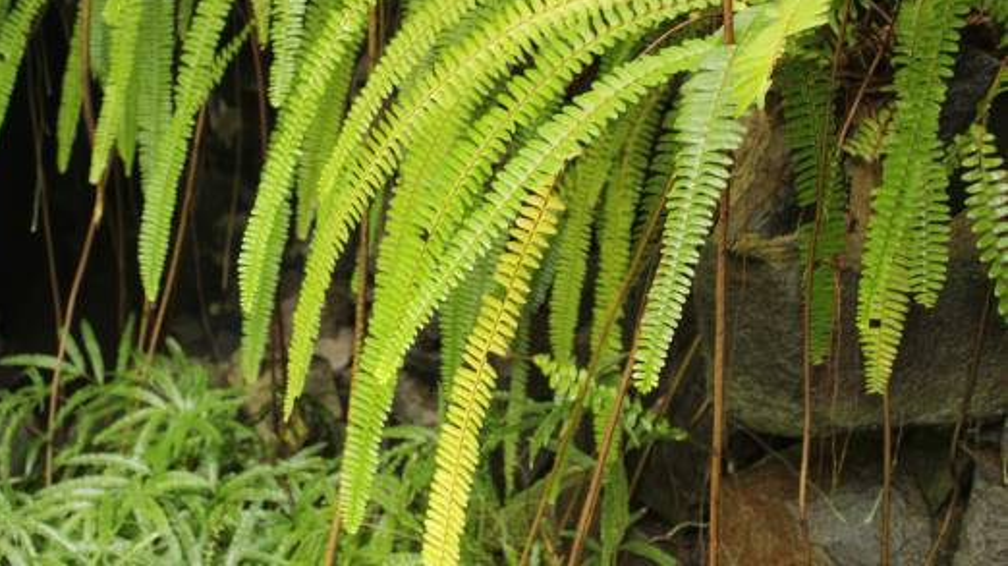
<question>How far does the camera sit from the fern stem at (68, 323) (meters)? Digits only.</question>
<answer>2.28</answer>
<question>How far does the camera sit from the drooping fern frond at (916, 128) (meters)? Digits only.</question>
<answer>1.70</answer>
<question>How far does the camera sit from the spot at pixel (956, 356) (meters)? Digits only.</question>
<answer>2.05</answer>
